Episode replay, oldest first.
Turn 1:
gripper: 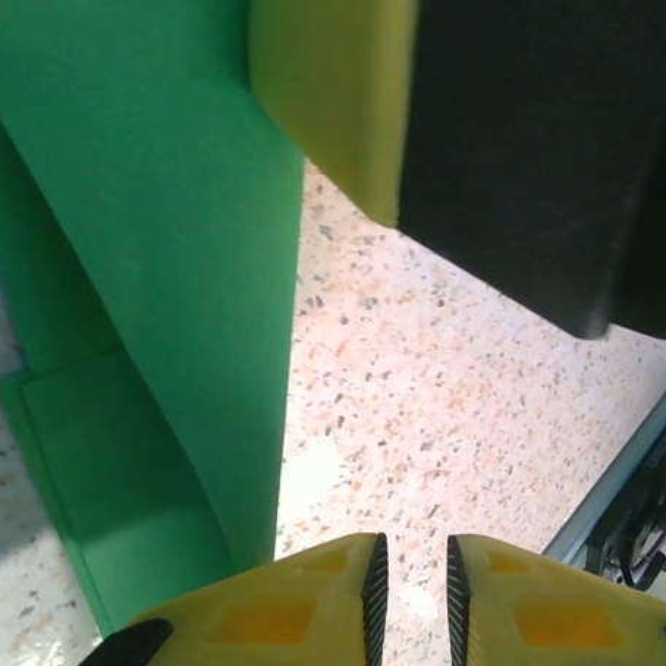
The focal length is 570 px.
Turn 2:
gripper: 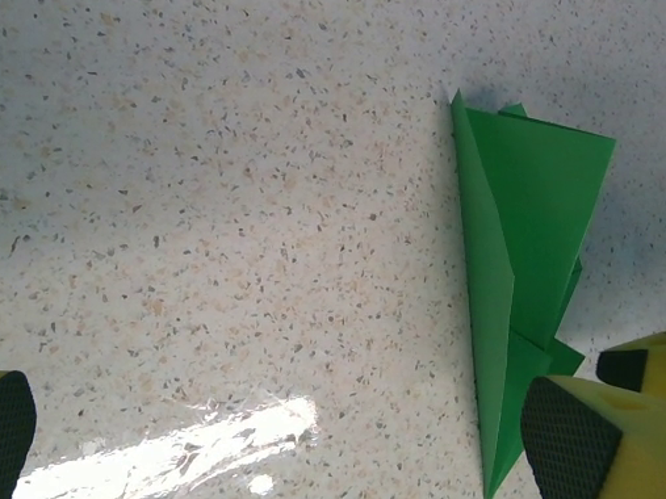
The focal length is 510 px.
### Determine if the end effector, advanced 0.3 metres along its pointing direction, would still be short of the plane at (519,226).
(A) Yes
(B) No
B

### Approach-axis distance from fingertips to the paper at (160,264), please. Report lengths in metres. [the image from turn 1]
0.019 metres.

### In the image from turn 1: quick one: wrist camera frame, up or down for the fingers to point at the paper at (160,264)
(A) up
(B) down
A

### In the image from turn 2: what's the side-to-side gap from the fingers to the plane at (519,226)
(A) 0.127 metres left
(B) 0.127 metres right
B

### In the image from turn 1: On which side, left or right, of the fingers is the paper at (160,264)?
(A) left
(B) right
A

